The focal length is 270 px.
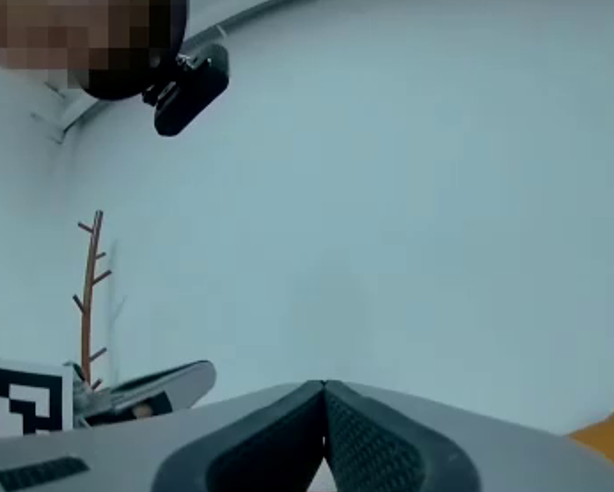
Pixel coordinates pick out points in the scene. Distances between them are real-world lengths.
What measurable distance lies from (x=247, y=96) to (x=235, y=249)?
0.681 meters

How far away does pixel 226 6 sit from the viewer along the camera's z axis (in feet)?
3.581

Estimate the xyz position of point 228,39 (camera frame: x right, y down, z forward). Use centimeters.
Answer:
(-45.2, -114.1, 125.2)

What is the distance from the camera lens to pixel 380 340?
2.186 ft

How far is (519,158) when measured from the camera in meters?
0.657

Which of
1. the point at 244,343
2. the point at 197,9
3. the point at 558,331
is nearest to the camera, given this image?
the point at 558,331

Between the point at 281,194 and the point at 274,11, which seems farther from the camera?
the point at 274,11

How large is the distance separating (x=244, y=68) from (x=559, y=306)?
1.521 metres

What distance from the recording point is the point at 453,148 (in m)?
0.732

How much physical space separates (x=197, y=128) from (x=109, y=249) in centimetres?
69.4

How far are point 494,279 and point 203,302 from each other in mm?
885

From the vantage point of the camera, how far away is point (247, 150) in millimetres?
977

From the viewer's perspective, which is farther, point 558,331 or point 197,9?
point 197,9

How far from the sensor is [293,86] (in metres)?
0.997

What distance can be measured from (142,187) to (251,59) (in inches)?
31.20

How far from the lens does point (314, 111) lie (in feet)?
3.042

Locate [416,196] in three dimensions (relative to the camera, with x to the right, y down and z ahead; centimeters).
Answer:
(31.7, -14.5, 73.5)

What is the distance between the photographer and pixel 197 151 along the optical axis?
1065 millimetres

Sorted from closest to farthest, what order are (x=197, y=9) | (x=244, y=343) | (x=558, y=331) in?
1. (x=558, y=331)
2. (x=244, y=343)
3. (x=197, y=9)

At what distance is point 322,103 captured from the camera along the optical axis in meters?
0.928

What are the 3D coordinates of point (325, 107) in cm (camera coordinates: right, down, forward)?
(6.4, -50.9, 91.7)

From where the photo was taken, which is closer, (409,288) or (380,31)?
(409,288)

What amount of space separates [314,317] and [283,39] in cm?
125.8
